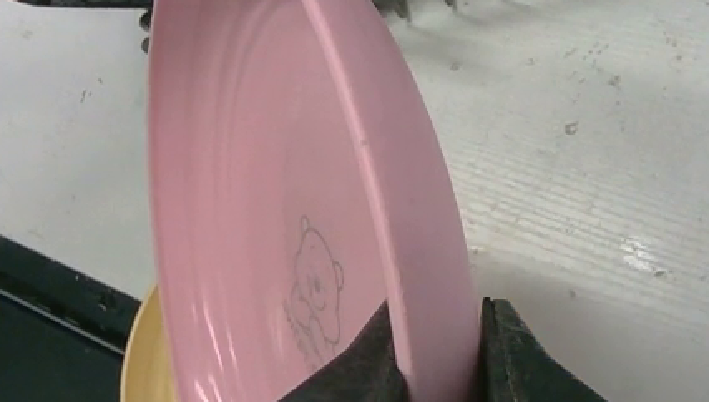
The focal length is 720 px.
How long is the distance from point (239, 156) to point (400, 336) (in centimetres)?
14.4

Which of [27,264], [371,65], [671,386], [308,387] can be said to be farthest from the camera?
[27,264]

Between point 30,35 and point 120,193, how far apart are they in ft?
0.526

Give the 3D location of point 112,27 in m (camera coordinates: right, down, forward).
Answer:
(-0.166, -0.121, 0.533)

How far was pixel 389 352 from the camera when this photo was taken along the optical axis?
0.346 feet

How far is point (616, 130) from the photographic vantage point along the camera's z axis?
0.360m

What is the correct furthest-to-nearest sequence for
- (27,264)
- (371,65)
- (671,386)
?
(27,264)
(671,386)
(371,65)

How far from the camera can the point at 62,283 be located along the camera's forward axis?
49.9 cm

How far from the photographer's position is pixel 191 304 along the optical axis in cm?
27.0

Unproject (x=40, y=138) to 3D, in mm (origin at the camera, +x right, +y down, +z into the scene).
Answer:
(-214, -43, 537)

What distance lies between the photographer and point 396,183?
106 mm

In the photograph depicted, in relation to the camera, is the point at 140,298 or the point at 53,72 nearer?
the point at 140,298

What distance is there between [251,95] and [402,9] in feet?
0.779

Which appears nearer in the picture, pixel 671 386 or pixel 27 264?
pixel 671 386

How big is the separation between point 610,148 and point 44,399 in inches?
14.85

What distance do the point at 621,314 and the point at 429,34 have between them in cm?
19.5

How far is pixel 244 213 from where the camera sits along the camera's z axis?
239 millimetres

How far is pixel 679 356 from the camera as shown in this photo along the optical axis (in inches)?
12.65

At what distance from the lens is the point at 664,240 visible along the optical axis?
0.337 m

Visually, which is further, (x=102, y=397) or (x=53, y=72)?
(x=53, y=72)

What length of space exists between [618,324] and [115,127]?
0.351 meters

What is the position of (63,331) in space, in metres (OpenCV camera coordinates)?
(-0.182, 0.083, 0.488)

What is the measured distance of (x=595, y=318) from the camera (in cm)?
34.3
